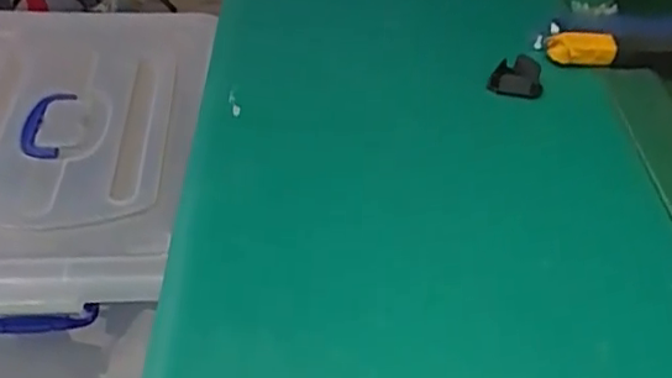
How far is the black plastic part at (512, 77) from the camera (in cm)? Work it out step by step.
Edges: (486, 86), (542, 86)
Physical span ≈ 4.3 cm
Span in pixels = 542 - 486 = 56 px
Focal length ≈ 700 px
Depth = focal length · physical span / span in pixels = 700 · 4.3 / 56 = 53.8 cm
